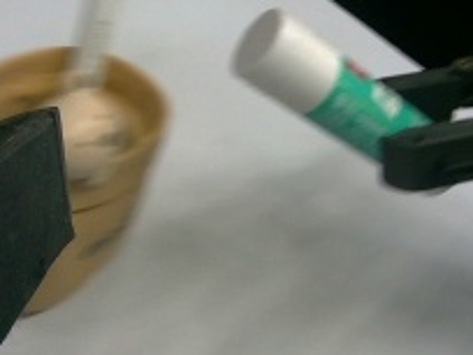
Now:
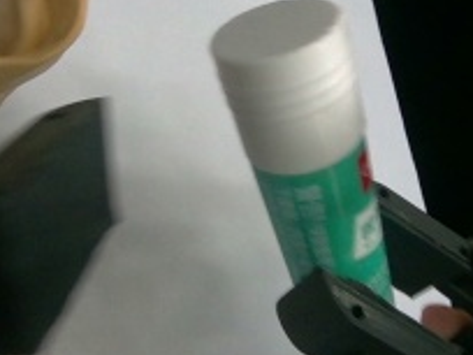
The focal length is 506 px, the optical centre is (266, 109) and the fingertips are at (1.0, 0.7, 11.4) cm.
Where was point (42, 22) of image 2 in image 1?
[138, 117]
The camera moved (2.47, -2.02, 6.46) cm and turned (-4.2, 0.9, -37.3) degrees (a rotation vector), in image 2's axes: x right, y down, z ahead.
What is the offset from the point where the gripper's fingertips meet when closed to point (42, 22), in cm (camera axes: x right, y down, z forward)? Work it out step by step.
In image 1: (138, 117)
Lens distortion: small
With the camera's turn undone = (138, 117) rotated by (4.2, -0.9, 37.3) degrees = (162, 0)
Disparity in x = 162 - 42 = 120 px
Pixels from centre = 162 - 266 = -104 px
Depth = (focal length · move right - pixels from centre · move ahead) / disparity = (506 · 2.47 - (-104) · 6.46) / 120 = (1249.82 - (-671.84)) / 120 = 1921.66 / 120 = 16.0 cm
Right of the camera = (x - centre x) · depth / focal length = (42 - 266) · 16.0 / 506 = -7.1 cm
Down from the camera = (y - centre y) · depth / focal length = (22 - 109) · 16.0 / 506 = -2.8 cm
Offset = (right, down, depth) - fingertips = (-7.1, -2.8, 16.0) - (1.0, 0.7, 11.4) = (-8.1, -3.5, 4.6) cm
Between the fingers? no
